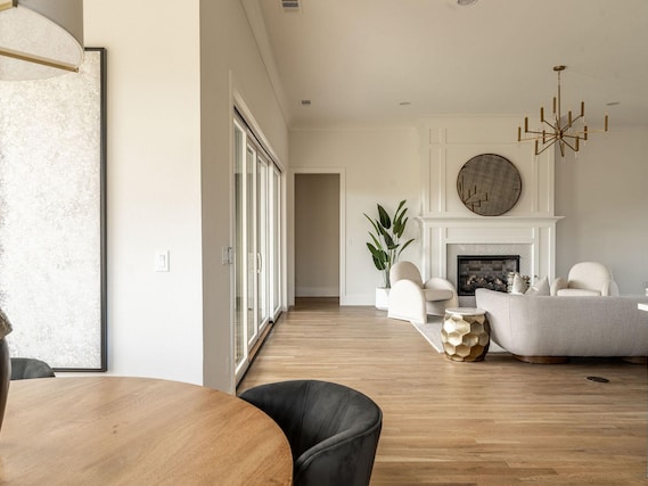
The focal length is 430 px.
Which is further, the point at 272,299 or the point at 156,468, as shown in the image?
the point at 272,299

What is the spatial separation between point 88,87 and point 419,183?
5.70 meters

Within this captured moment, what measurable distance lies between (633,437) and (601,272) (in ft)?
12.2

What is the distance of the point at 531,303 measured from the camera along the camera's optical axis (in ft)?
11.8

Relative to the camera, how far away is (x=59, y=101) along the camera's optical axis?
6.91 ft

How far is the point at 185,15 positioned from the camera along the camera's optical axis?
2.12 metres

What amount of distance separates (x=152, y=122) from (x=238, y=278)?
165cm

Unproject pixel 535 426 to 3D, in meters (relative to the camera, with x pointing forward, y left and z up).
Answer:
(2.56, -1.28, -1.11)

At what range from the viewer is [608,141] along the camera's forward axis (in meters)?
7.18

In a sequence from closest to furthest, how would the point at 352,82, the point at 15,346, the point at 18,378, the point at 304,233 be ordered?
the point at 18,378 → the point at 15,346 → the point at 352,82 → the point at 304,233

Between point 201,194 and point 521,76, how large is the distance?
4.42 meters

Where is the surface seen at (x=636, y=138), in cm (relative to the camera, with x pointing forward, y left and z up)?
(714, -528, 177)

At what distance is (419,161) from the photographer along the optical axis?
7.01 metres

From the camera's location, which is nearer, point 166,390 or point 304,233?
point 166,390

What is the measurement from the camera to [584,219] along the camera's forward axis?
7.17 m

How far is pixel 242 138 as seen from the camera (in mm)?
3597

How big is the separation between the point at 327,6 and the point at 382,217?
12.9ft

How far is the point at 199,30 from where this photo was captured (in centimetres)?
213

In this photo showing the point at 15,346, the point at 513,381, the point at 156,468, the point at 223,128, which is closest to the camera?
the point at 156,468

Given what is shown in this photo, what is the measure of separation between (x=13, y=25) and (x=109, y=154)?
1.22 meters

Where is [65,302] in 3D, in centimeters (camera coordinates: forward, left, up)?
(212, 127, -29)

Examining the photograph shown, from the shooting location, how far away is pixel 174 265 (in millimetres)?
2140

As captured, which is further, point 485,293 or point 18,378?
point 485,293
